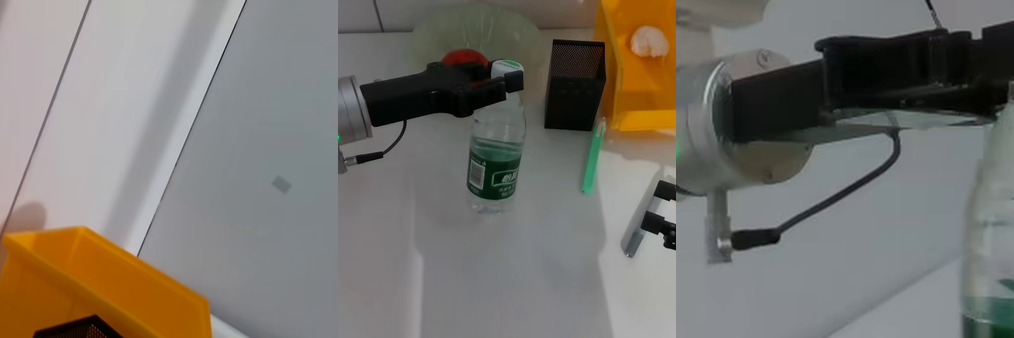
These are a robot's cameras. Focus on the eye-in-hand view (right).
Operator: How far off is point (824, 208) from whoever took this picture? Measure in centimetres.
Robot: 99.7cm
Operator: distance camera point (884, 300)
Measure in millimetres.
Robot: 1022mm
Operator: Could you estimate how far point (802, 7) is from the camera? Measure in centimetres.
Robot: 100.0cm
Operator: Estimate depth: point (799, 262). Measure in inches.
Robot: 39.3in
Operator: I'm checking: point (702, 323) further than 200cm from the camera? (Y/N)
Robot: N
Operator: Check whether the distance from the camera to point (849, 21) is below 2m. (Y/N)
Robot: Y
